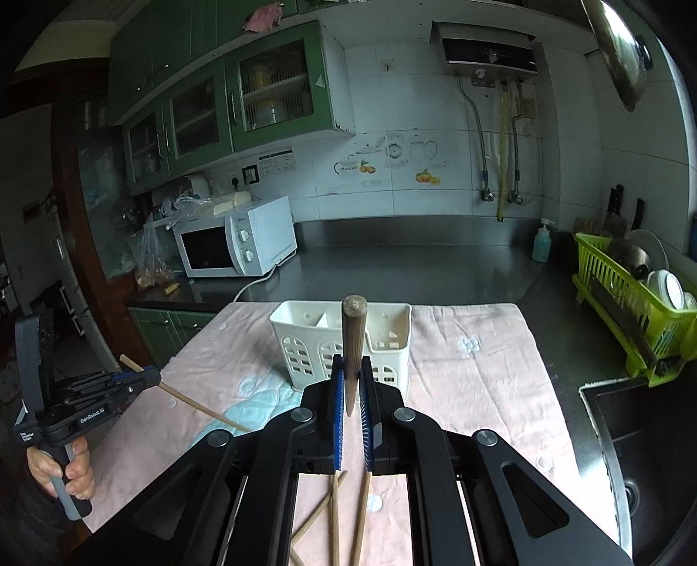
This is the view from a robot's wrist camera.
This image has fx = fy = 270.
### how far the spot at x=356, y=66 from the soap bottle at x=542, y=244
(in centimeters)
100.2 cm

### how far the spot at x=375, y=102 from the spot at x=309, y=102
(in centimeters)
31.9 cm

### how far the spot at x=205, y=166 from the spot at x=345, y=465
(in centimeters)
115.6 cm

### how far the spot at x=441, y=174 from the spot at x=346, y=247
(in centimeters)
50.6 cm

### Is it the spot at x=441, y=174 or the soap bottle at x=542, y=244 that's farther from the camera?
The spot at x=441, y=174

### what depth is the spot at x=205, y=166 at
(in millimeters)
923 mm

